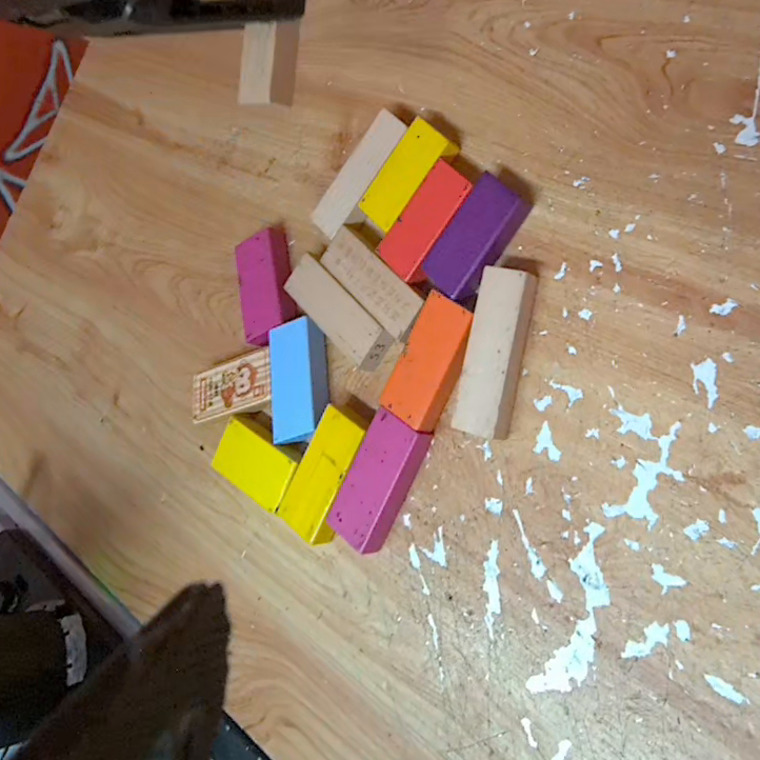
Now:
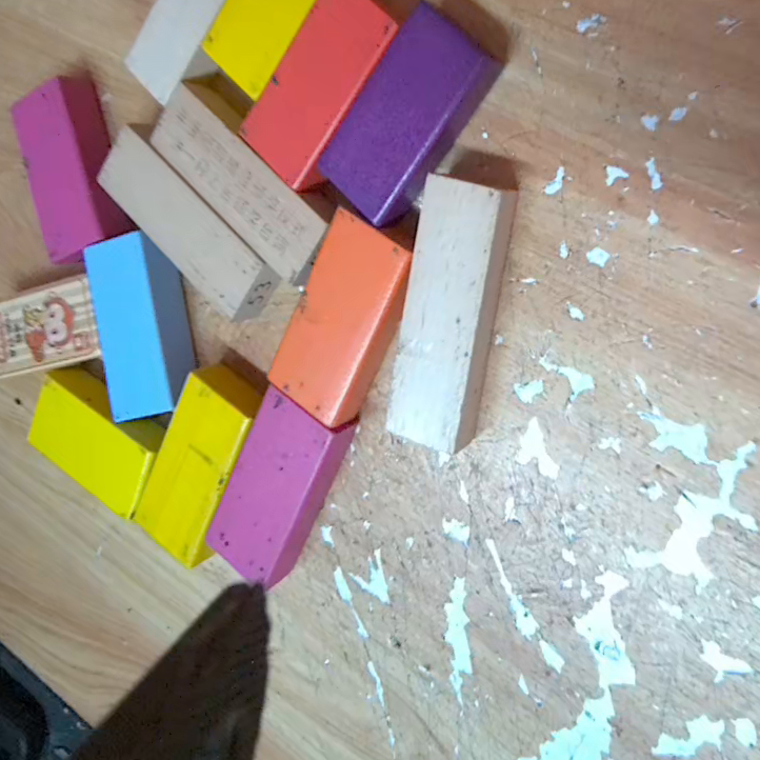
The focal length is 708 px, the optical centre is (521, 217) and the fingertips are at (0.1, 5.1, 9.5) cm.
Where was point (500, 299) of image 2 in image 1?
[526, 345]
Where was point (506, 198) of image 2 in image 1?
[531, 279]
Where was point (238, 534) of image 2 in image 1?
[348, 512]
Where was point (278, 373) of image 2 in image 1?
[386, 398]
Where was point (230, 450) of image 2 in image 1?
[349, 453]
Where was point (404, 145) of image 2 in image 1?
[472, 251]
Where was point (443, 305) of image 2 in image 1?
[490, 343]
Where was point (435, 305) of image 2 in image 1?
[485, 344]
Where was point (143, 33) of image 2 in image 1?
[322, 201]
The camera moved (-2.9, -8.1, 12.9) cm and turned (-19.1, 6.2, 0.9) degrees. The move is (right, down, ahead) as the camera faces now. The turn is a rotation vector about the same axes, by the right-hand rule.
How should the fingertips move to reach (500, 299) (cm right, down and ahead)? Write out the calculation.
In image 1: (526, 345)
Lens distortion: small
With the camera's turn undone = (526, 345) rotated by (19.1, -6.2, -0.9) degrees = (449, 107)
Disparity in y = 107 - 299 = -192 px
Pixels from centre = 107 - 217 = -110 px
Depth = (focal length * move down - pixels from centre * move ahead) / disparity = (708 * (-8.1) - (-110) * 12.9) / (-192) = (-5734.8 - (-1419)) / (-192) = -4315.8 / (-192) = 22.5 cm
Right of the camera ~ -0.7 cm
Down from the camera ~ 2.4 cm
From the fingertips = (right, down, depth) - fingertips = (-0.7, 2.4, 22.5) - (0.1, 5.1, 9.5) = (-0.8, -2.7, 13.0) cm
Would the fingertips close on that exact spot? no
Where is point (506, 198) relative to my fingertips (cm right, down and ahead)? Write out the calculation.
In image 1: (531, 279)
Lens distortion: small
With the camera's turn undone = (531, 279) rotated by (19.1, -6.2, -0.9) degrees = (452, 39)
Disparity in y = 39 - 198 = -159 px
Pixels from centre = 39 - 217 = -178 px
Depth = (focal length * move down - pixels from centre * move ahead) / disparity = (708 * (-8.1) - (-178) * 12.9) / (-159) = (-5734.8 - (-2296.2)) / (-159) = -3438.6 / (-159) = 21.6 cm
Right of the camera = (x - centre x) * depth / focal length = (506 - 521) * 21.6 / 708 = -0.5 cm
Down from the camera = (y - centre y) * depth / focal length = (198 - 217) * 21.6 / 708 = -0.6 cm
From the fingertips = (right, down, depth) - fingertips = (-0.5, -0.6, 21.6) - (0.1, 5.1, 9.5) = (-0.6, -5.7, 12.1) cm
Would the fingertips close on that exact spot? no
